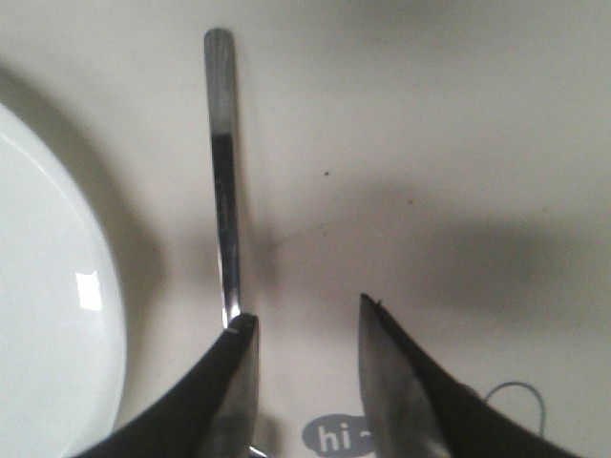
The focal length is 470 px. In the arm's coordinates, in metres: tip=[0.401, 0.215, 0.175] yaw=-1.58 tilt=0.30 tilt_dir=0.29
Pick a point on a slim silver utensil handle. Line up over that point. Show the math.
Slim silver utensil handle: at (220, 56)
Spot straight below the gripper: (326, 295)
Gap right in the image ≈ -0.033 m
Gap up in the image ≈ 0.083 m
Image right, in the arm's axes = (cos(yaw), sin(yaw)) = (cos(-1.58), sin(-1.58)) = (-0.009, -1.000)
Image up, in the arm's axes = (-sin(yaw), cos(yaw)) = (1.000, -0.009)
Move = gap right × image right + gap up × image up = -0.033 × (-0.009, -1.000) + 0.083 × (1.000, -0.009) = (0.083, 0.032) m
Target = tip + move = (0.401, 0.215) + (0.083, 0.032) = (0.484, 0.247) m
Distance to move = √(0.083² + 0.032²) = 0.089 m
Lined up to begin with (within 0.02 m)? 0.089 ≥ 0.02, so no
